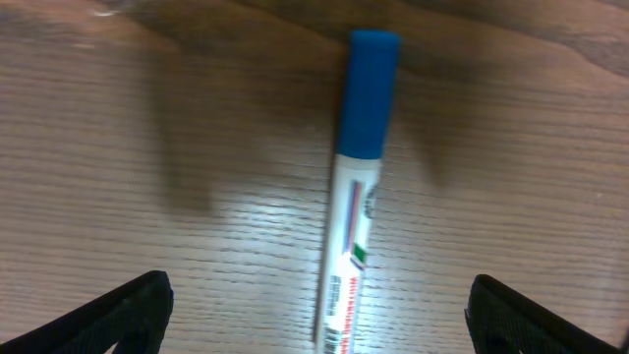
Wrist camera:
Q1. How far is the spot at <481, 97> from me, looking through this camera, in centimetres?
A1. 11.3 centimetres

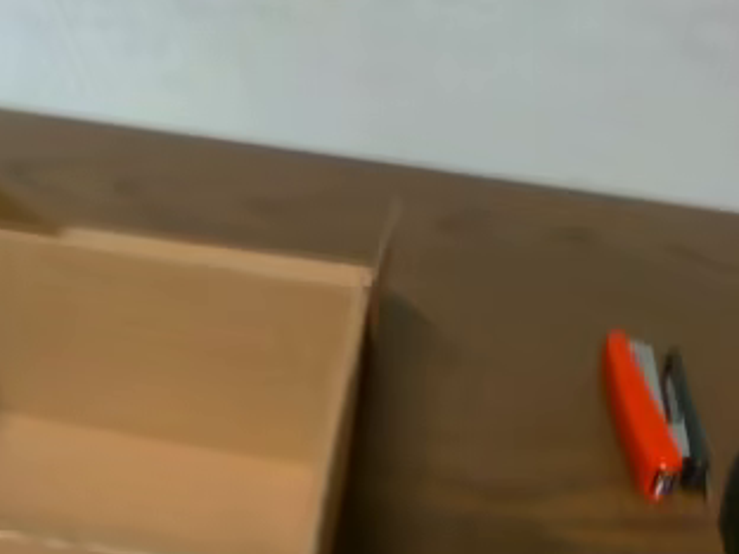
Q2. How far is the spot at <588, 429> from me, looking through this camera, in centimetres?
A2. 39.4 centimetres

